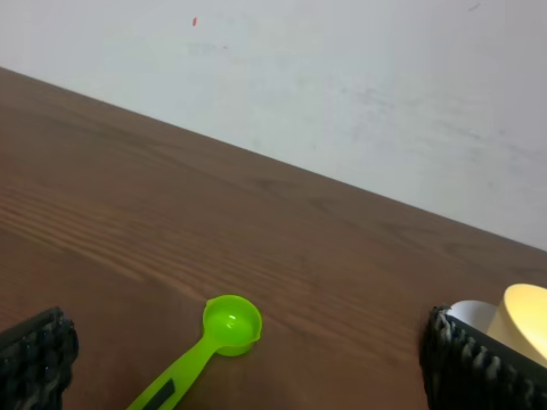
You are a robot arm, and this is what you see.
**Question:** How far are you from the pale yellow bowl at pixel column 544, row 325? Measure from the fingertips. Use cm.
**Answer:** Estimated at 36.0 cm.

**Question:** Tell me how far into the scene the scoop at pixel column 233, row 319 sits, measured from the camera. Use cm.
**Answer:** 30.5 cm, roughly.

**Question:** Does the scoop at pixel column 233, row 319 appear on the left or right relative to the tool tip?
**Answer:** Left for the scoop at pixel column 233, row 319.

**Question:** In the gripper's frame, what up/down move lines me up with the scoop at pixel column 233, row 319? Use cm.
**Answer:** The gripper should go 14.6 cm down.

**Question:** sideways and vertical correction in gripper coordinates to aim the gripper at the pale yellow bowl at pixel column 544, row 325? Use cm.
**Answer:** It's 26.2 cm right and 16.9 cm down.

